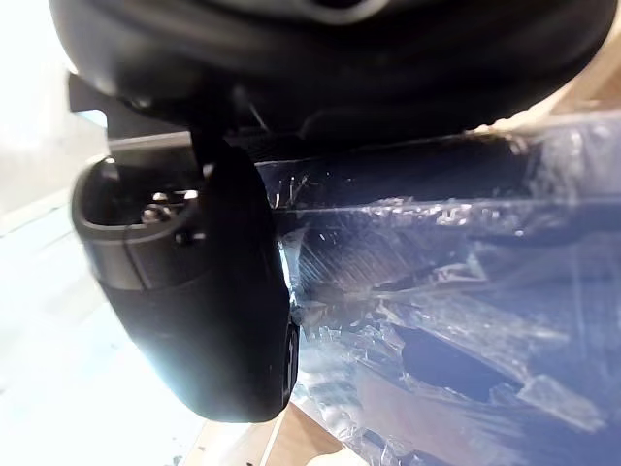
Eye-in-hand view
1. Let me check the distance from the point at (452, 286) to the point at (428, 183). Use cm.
2.7 centimetres.
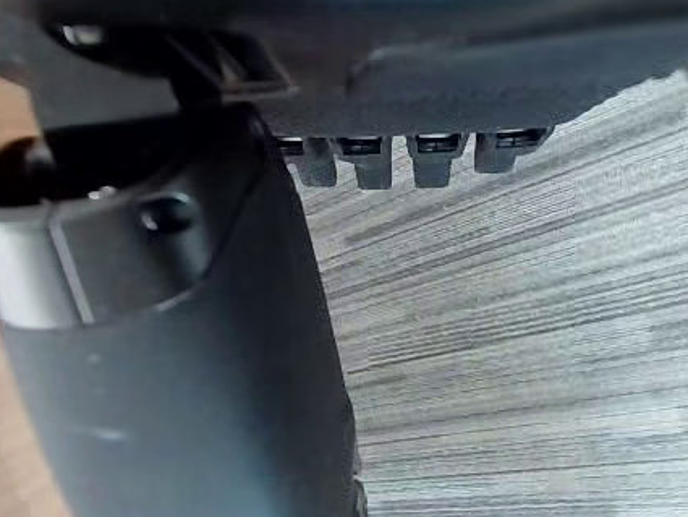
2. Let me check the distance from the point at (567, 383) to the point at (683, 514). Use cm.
20.1 centimetres.
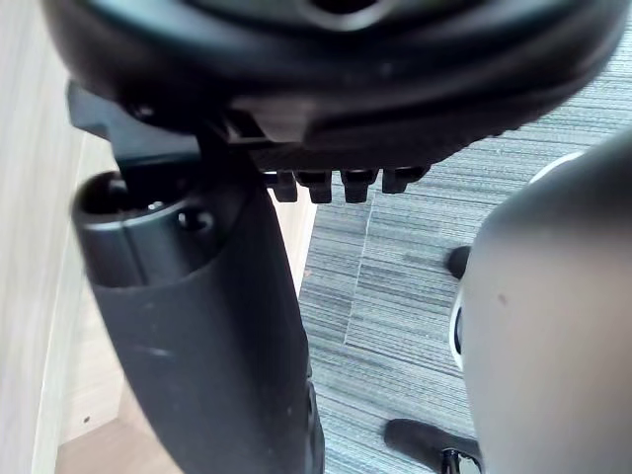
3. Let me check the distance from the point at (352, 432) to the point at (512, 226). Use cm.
63.4 centimetres.
